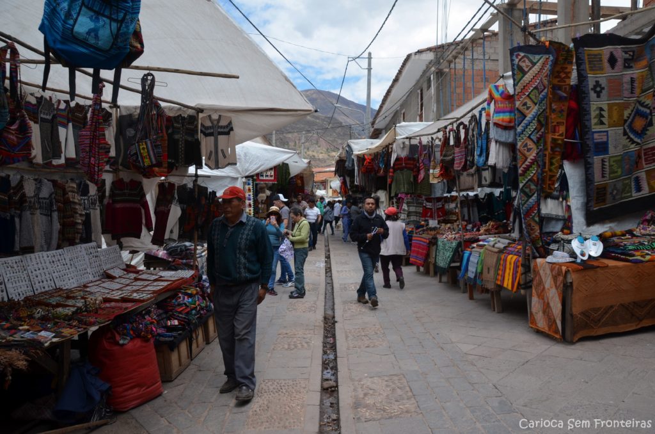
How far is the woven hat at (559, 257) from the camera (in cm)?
504.7
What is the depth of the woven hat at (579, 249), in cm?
502.3
